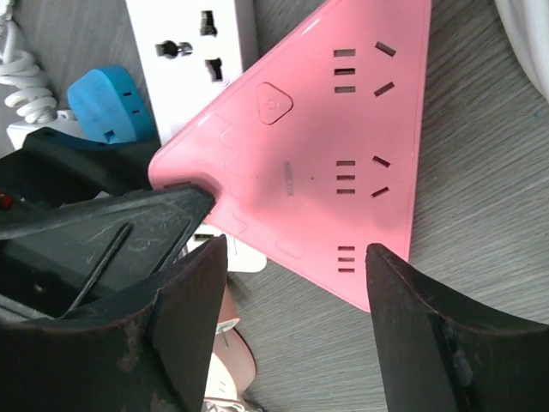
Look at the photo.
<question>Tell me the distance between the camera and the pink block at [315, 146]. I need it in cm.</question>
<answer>Roughly 14.6 cm from the viewpoint.</answer>
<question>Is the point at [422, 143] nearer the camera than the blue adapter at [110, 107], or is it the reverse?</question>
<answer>The point at [422, 143] is nearer.</answer>
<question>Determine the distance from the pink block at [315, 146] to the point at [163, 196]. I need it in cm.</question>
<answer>It's about 6.6 cm.</answer>
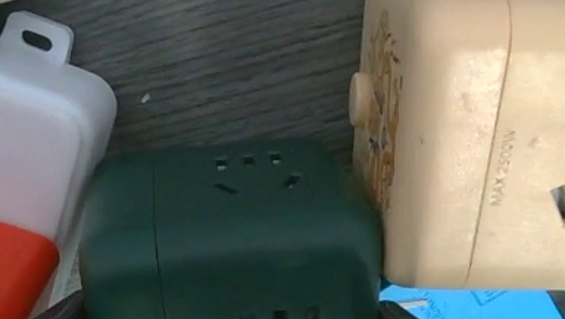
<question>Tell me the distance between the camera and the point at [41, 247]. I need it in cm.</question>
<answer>Roughly 13.7 cm from the viewpoint.</answer>
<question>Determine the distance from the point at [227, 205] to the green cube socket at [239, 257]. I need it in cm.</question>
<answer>It's about 1.3 cm.</answer>
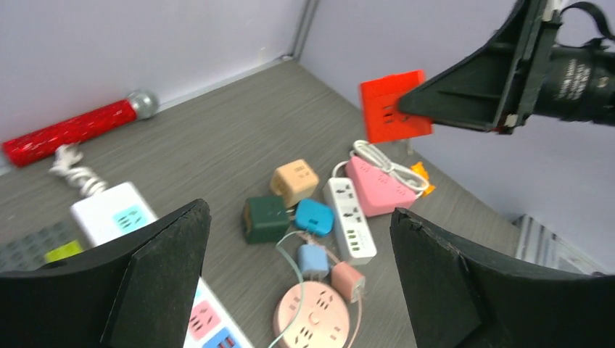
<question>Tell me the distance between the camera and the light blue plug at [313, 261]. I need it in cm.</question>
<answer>Roughly 47.2 cm from the viewpoint.</answer>
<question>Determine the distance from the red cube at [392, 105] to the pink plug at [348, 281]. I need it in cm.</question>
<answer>It's about 27.2 cm.</answer>
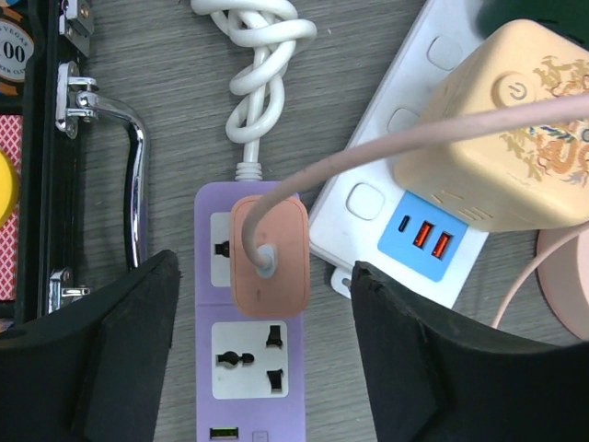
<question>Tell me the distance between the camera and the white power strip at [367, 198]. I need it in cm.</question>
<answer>Roughly 18.6 cm from the viewpoint.</answer>
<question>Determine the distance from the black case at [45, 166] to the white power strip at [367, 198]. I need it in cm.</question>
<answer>It's about 14.5 cm.</answer>
